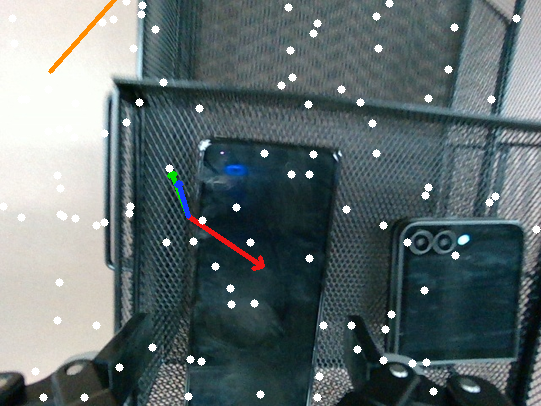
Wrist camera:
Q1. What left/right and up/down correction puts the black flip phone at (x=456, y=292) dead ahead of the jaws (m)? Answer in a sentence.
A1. To aim the arm at the black flip phone at (x=456, y=292), jog it 0.112 m right and 0.010 m up.

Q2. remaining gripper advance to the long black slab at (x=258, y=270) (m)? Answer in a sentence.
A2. Only counting the approach direction, the long black slab at (x=258, y=270) is forward of the fingertip plane by 0.011 m.

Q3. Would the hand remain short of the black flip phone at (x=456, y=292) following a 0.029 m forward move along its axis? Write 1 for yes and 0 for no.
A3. 0

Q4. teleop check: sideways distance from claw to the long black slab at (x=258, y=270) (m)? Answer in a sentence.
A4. To be in line with the long black slab at (x=258, y=270), the fingertips should slide 0.003 m right.

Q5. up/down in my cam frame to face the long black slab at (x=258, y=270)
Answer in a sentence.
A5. To aim directly at the long black slab at (x=258, y=270), the end effector must shift, in its own camera frame, up.

